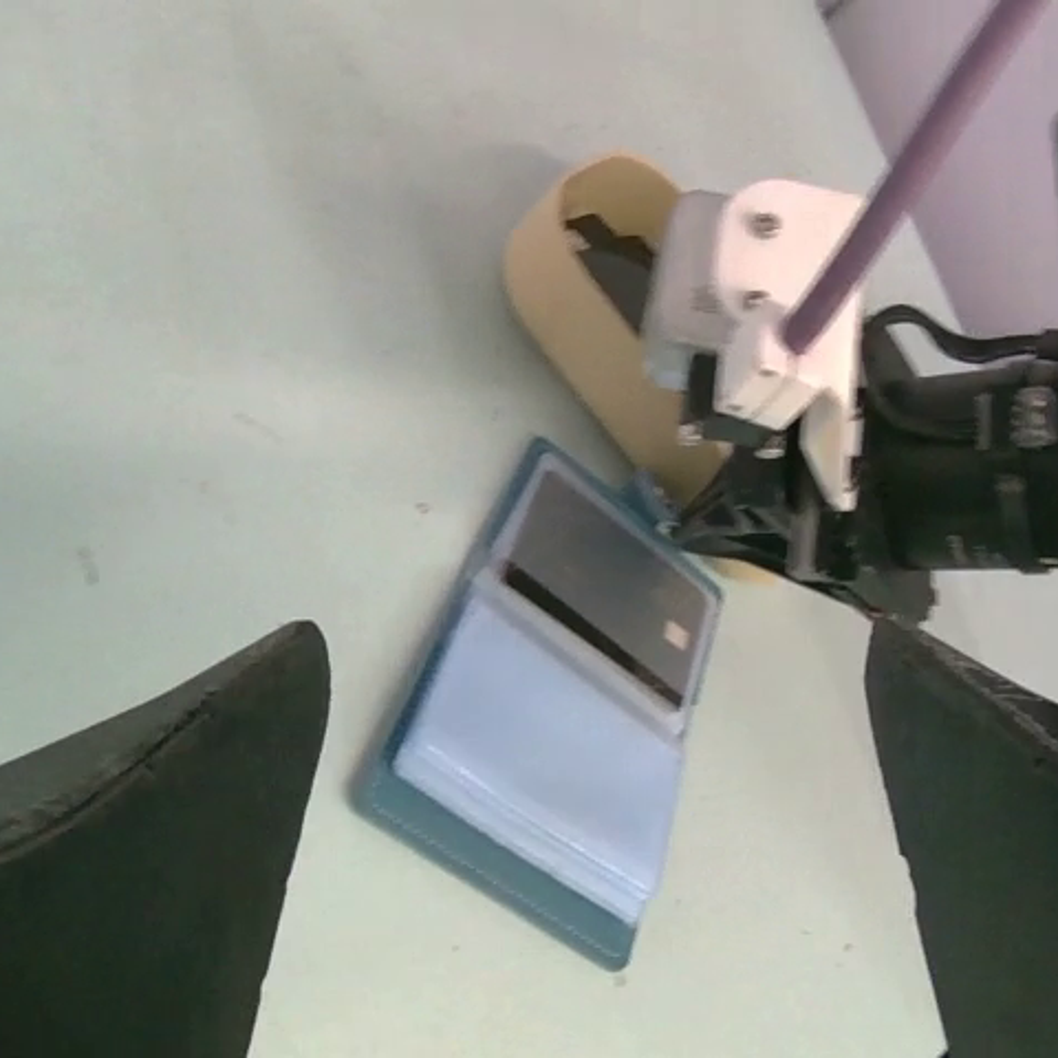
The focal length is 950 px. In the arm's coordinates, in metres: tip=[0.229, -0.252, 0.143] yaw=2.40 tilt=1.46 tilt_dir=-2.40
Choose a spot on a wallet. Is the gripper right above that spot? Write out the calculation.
Wallet: at (521, 781)
Going straight down, the gripper lands at: (245, 818)
Gap right in the image: about 0.076 m
Gap up in the image: about 0.022 m
Image right, in the arm's axes = (cos(yaw), sin(yaw)) = (cos(2.40), sin(2.40)) = (-0.737, 0.675)
Image up, in the arm's axes = (-sin(yaw), cos(yaw)) = (-0.675, -0.737)
Move = gap right * image right + gap up * image up = 0.076 * (-0.737, 0.675) + 0.022 * (-0.675, -0.737) = (-0.071, 0.035) m
Goal = tip + move = (0.229, -0.252) + (-0.071, 0.035) = (0.158, -0.217) m
Length of the move = sqrt((-0.071)^2 + 0.035^2) = 0.079 m
Lined up (within 0.02 m)? 0.079 >= 0.02, so no
